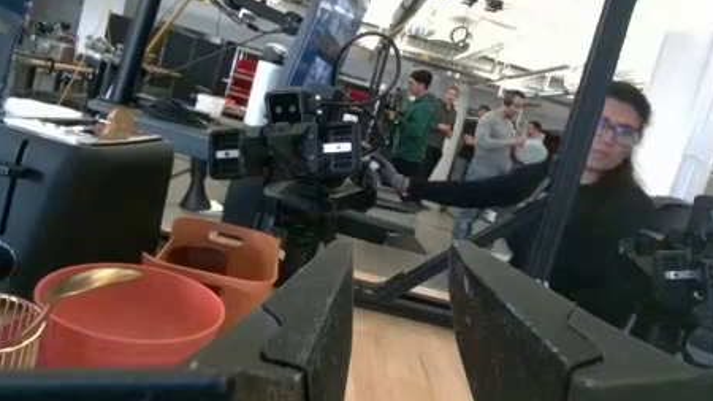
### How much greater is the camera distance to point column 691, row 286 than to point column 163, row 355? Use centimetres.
38.7 centimetres.

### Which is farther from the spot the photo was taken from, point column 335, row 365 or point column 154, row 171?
Point column 154, row 171.

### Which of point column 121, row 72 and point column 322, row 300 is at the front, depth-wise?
Point column 322, row 300.

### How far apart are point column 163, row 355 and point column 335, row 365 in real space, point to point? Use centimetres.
29.8 centimetres.

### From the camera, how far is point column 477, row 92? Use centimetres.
520.1 centimetres.

